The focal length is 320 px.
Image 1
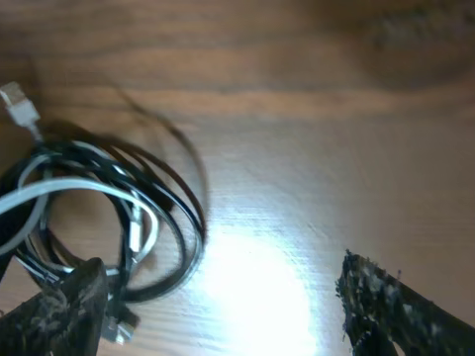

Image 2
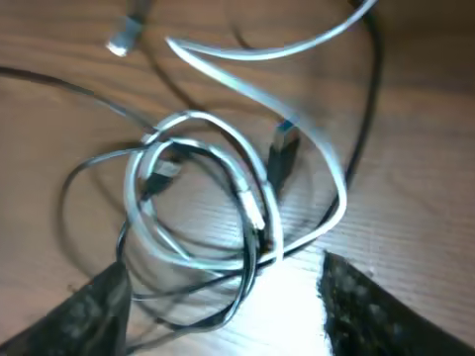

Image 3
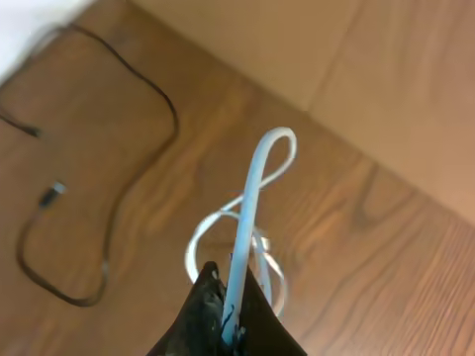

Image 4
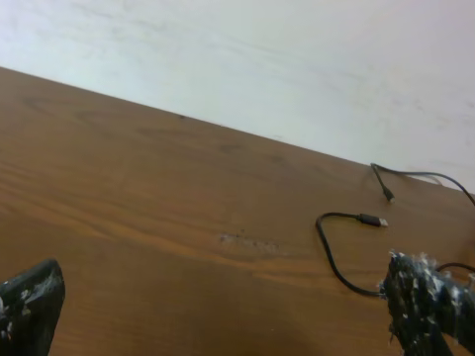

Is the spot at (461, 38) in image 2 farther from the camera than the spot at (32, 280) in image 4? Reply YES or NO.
YES.
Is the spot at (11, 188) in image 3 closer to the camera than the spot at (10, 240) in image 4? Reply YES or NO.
NO.
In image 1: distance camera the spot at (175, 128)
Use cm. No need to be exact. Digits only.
20
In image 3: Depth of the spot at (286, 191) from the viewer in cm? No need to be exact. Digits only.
45
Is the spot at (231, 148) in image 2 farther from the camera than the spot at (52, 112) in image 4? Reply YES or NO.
NO.
